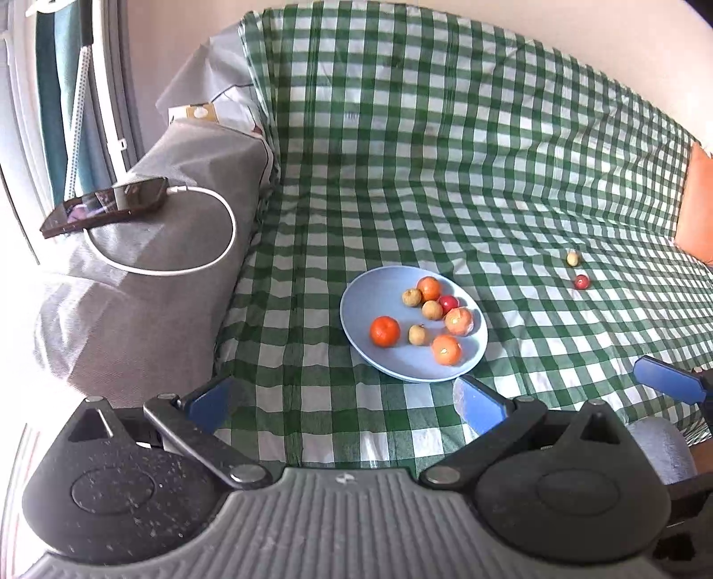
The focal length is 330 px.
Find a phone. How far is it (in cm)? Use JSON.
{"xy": [106, 207], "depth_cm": 26.7}
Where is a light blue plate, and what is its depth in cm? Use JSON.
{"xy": [366, 299], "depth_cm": 43.3}
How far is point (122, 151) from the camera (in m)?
0.586
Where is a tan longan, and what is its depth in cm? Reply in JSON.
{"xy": [573, 258], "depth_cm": 55.4}
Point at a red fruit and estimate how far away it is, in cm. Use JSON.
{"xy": [580, 282], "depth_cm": 51.3}
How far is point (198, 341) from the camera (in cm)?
28.2
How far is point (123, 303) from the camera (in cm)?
22.1
